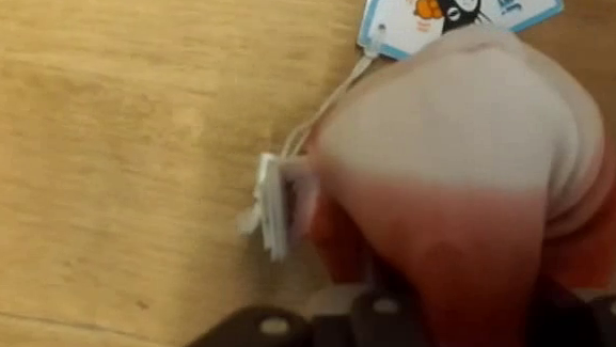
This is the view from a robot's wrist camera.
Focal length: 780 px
1. What's the z-distance of the spot at (473, 335) from the camera (meters)? Just the number.
0.141
2. Measure the spot at (473, 335) to the spot at (380, 31), straight line. In meters, please. Just the number.
0.097
3. For this image, determine the depth of the spot at (380, 31). In meters, please. Just the number.
0.210
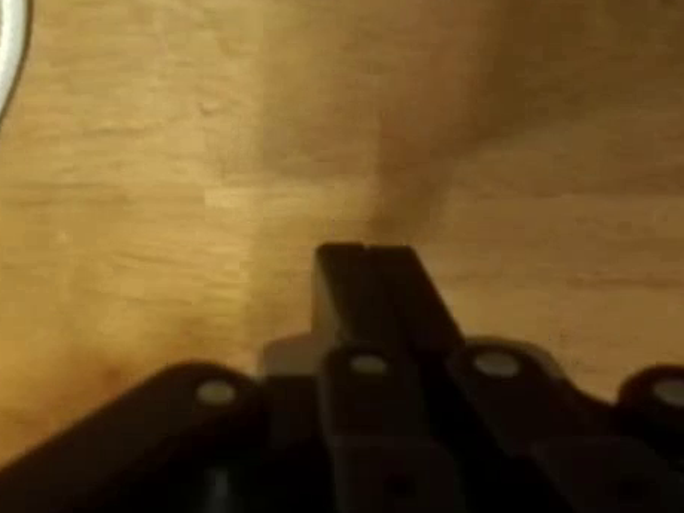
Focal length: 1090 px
4. What's the z-distance of the spot at (455, 37) from the camera (meters)? Just the number.
0.211
5. Measure the spot at (455, 37) to the spot at (463, 237), straight line. In meters, please. Just the number.
0.040
6. For this image, determine the depth of the spot at (610, 220). In meters, please. Just the number.
0.222
